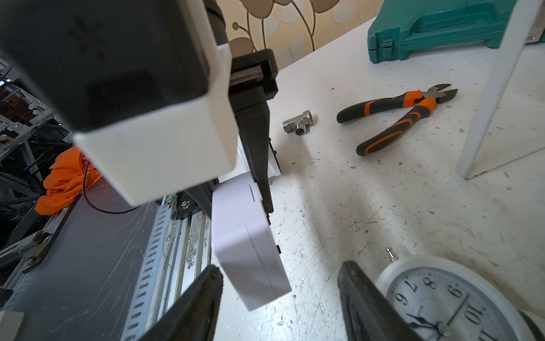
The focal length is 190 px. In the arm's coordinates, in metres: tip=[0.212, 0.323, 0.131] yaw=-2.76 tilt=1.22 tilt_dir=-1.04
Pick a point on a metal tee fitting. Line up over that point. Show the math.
Metal tee fitting: at (299, 122)
Spot straight below the gripper: (278, 275)
Offset right in the picture ≈ -0.001 m
Offset up in the picture ≈ 0.244 m
Picture right, in the arm's axes = (cos(yaw), sin(yaw)) = (cos(-2.76), sin(-2.76)) = (-0.928, -0.372)
Picture up, in the arm's axes = (-sin(yaw), cos(yaw)) = (0.372, -0.928)
Move = offset right × picture right + offset up × picture up = -0.001 × (-0.928, -0.372) + 0.244 × (0.372, -0.928) = (0.092, -0.226) m
Goal = tip + move = (0.212, 0.323) + (0.092, -0.226) = (0.304, 0.097) m
Distance to move = √(0.092² + (-0.226)²) = 0.244 m
Already lined up (within 0.02 m)? 0.244 ≥ 0.02, so no
